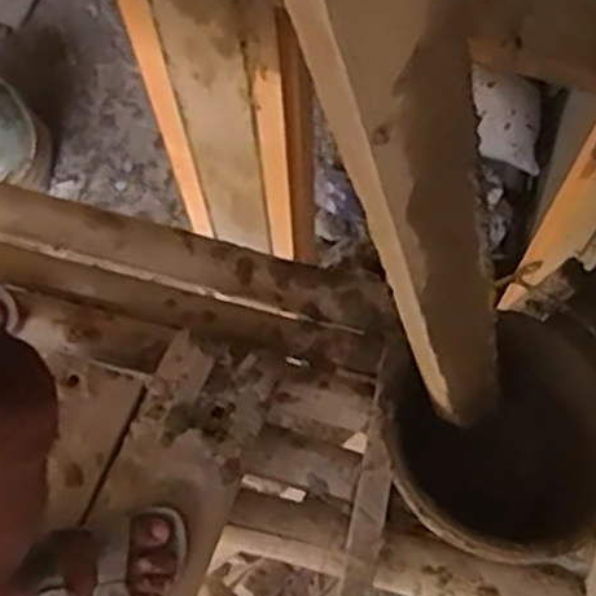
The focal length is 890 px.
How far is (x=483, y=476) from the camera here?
3.217 feet

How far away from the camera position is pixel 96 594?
0.844 metres

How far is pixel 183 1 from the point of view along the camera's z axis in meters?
1.057

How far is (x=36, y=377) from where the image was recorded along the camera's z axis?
503 millimetres

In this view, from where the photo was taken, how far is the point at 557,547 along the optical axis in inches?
32.15

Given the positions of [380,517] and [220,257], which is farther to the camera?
[220,257]

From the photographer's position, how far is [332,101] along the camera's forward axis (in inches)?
14.81

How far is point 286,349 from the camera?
107.8cm

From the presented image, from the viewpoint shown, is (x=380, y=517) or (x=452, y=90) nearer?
(x=452, y=90)

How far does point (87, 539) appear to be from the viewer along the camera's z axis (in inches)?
34.29

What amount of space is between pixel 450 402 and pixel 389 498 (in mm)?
240

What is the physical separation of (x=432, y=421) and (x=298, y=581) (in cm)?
24.0

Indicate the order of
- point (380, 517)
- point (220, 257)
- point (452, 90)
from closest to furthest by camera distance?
point (452, 90), point (380, 517), point (220, 257)

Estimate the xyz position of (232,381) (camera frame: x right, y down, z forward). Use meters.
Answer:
(-0.071, 0.092, 0.982)

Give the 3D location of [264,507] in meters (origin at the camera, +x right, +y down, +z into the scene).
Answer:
(-0.035, 0.232, 0.990)

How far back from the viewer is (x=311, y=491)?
3.317ft

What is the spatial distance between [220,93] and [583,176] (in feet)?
1.653

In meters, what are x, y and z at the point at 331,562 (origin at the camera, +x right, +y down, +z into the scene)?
(0.037, 0.290, 0.972)

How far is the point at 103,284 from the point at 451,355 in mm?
577

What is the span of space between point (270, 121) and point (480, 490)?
58.2cm

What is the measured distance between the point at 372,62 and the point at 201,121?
1010 millimetres

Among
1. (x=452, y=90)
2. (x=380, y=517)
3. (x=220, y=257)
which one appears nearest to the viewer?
(x=452, y=90)
